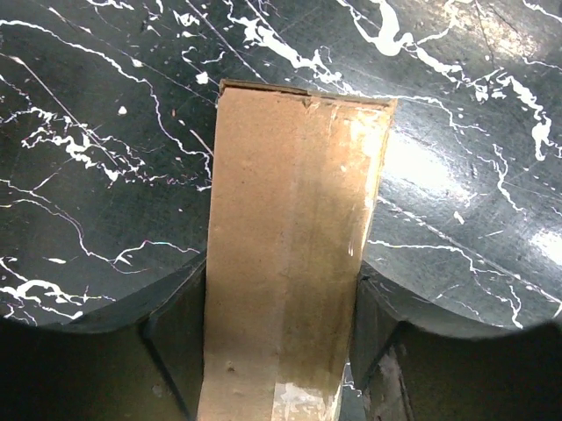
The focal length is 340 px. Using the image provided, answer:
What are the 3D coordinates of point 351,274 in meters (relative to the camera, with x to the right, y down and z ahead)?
(0.022, 0.020, 0.111)

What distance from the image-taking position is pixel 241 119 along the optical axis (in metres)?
0.103

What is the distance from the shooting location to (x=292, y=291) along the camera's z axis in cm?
11.3

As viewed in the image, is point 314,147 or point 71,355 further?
point 314,147

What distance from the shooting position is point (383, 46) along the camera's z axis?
0.590ft

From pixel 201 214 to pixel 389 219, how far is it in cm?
11.1

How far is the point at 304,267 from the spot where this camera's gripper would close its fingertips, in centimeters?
3.9

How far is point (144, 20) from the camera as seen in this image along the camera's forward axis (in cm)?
17.9

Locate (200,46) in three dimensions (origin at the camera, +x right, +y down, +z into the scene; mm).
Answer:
(-44, -89, 181)

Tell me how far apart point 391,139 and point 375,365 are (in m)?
0.132

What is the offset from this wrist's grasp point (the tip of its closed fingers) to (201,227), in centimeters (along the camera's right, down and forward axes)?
(-4.6, -1.1, 5.5)

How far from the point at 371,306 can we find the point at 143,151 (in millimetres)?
156

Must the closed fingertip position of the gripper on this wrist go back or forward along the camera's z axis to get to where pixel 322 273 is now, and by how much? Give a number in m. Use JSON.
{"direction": "back", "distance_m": 0.038}

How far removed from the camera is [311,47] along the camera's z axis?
0.593 feet

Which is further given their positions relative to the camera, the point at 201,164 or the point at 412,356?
the point at 201,164

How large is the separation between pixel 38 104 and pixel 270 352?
186 mm

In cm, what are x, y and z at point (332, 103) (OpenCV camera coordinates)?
(1.5, -3.3, 10.1)

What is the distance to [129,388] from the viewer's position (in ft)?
0.210

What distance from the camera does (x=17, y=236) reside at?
0.207 m

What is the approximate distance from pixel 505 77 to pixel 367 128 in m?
0.133

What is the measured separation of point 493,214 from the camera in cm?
19.9

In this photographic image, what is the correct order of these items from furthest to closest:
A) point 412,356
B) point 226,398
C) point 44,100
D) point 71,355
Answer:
point 44,100 > point 226,398 > point 412,356 > point 71,355

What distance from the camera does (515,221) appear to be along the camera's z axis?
200 millimetres

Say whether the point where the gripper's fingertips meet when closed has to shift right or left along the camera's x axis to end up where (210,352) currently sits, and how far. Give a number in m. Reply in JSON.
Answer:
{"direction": "left", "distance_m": 0.023}

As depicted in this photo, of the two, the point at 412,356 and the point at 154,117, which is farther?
the point at 154,117

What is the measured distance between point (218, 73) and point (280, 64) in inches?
1.34

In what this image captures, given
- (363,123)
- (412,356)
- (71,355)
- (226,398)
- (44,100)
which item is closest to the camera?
(71,355)
